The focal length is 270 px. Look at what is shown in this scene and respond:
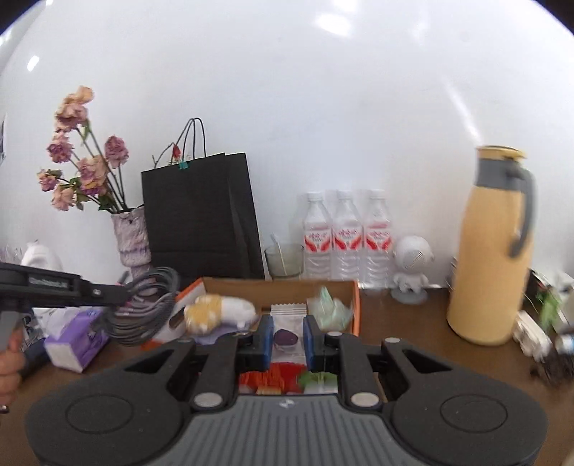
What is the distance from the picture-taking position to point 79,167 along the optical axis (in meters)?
0.441

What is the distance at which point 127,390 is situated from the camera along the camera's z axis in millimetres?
53

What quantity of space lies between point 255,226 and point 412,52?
0.539 meters

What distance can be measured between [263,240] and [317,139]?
10.31 inches

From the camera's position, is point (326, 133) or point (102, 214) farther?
point (102, 214)

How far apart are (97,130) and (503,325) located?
1153 mm

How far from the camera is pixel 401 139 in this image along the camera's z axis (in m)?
0.472

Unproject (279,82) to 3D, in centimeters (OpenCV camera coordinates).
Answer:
(-1.9, -38.0, 48.8)

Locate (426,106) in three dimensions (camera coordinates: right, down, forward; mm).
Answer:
(284, -313, 432)

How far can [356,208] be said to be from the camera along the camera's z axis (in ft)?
1.717

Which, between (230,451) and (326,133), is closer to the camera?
(230,451)

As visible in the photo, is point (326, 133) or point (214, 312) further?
point (326, 133)

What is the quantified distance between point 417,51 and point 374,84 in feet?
0.451

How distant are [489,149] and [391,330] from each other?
0.342 meters

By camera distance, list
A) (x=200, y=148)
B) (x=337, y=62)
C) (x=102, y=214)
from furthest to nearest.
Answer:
1. (x=102, y=214)
2. (x=200, y=148)
3. (x=337, y=62)

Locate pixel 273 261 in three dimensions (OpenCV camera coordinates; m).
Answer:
(-0.033, 0.006, 0.579)

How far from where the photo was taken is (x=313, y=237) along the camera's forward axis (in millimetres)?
537

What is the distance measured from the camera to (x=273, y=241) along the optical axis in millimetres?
622

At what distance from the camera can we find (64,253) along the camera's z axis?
886 millimetres

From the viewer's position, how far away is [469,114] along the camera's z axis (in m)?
0.407

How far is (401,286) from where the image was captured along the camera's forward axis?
527 mm

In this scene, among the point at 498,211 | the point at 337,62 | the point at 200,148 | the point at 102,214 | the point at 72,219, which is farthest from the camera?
the point at 72,219

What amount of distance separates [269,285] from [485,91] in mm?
640
